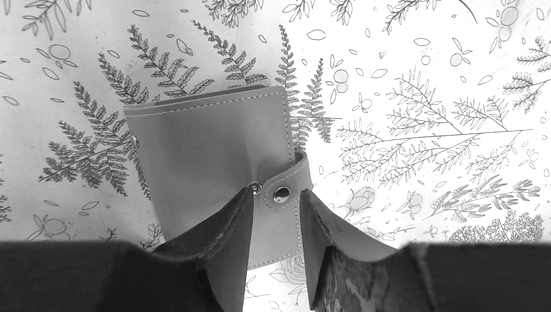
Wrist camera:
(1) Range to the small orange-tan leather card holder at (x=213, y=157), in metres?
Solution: 0.143
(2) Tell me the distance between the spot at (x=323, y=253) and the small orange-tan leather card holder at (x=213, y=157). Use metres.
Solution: 0.084
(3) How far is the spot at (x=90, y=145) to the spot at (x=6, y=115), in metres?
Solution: 0.036
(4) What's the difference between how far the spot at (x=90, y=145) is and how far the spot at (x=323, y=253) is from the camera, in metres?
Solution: 0.069
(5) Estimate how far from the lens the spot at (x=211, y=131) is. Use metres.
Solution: 0.139
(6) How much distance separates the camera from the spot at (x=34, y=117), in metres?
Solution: 0.135
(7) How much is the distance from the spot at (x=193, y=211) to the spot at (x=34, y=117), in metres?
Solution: 0.086
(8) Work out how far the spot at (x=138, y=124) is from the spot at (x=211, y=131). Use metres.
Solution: 0.033
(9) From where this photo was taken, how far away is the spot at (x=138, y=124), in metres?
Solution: 0.132
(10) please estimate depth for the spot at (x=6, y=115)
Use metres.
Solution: 0.133
